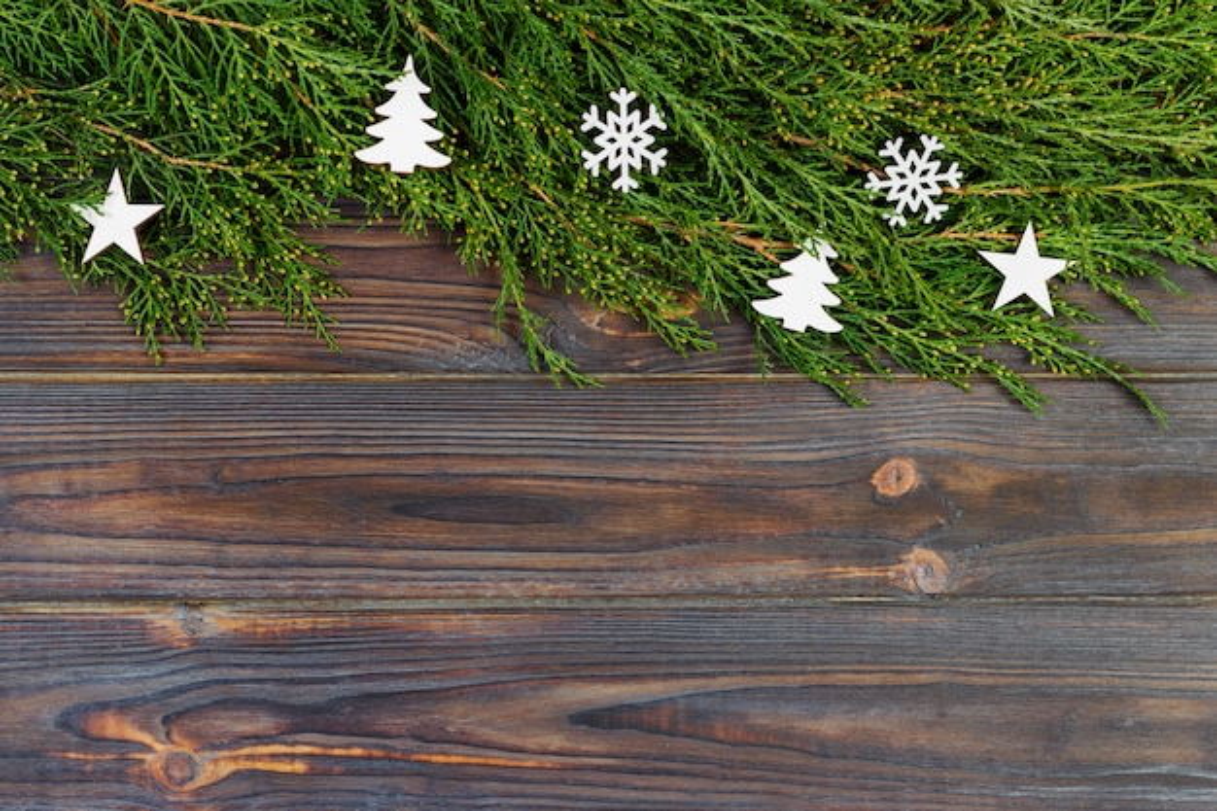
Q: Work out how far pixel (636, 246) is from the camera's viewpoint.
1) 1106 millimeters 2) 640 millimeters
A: 2
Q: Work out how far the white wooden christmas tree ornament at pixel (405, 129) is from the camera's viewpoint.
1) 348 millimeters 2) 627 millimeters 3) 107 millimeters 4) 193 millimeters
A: 2
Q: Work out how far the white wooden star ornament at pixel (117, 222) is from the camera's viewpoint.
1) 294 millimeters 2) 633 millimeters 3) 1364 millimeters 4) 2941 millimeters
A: 2
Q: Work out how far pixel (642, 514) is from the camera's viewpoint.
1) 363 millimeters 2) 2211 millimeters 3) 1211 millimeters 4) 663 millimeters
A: 4
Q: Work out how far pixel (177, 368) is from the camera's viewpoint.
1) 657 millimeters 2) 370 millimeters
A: 1
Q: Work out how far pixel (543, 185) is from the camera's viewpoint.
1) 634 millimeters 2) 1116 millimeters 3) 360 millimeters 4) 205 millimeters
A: 1
